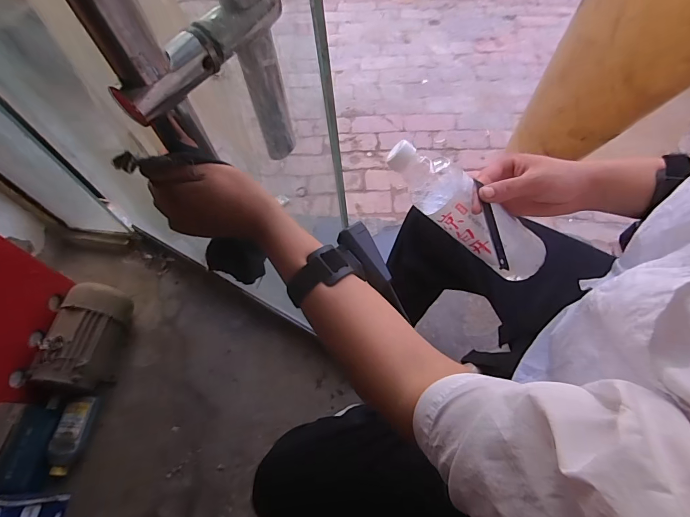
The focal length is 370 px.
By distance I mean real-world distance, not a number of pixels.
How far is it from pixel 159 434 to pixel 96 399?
0.702 ft

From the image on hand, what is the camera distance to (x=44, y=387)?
101.6 centimetres

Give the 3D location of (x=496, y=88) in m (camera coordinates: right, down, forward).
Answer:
(0.766, -0.856, 1.879)

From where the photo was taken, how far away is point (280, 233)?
350mm

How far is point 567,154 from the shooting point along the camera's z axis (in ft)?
2.613

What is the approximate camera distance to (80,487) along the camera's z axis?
0.948 meters

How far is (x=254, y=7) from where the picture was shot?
31.9 cm

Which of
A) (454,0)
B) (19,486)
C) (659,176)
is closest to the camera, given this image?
(659,176)

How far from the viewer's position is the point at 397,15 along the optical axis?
7.621ft

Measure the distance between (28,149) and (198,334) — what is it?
2.238 feet

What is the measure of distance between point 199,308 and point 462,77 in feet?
5.648

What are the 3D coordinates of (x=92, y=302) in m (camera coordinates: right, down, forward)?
(-0.708, 0.123, 1.047)

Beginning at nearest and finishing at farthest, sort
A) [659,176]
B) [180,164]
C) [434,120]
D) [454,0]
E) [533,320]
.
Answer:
[180,164], [659,176], [533,320], [434,120], [454,0]

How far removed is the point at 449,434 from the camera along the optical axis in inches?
9.09

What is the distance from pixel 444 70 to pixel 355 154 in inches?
30.12

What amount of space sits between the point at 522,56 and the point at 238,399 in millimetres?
2153

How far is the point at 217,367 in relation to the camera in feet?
3.586

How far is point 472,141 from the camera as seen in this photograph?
5.509ft

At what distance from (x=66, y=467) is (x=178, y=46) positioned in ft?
3.706

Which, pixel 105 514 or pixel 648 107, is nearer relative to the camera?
pixel 648 107

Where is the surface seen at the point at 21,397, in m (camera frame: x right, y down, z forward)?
(-0.854, 0.368, 0.984)

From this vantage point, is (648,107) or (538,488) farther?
(648,107)

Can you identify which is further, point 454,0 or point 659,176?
point 454,0
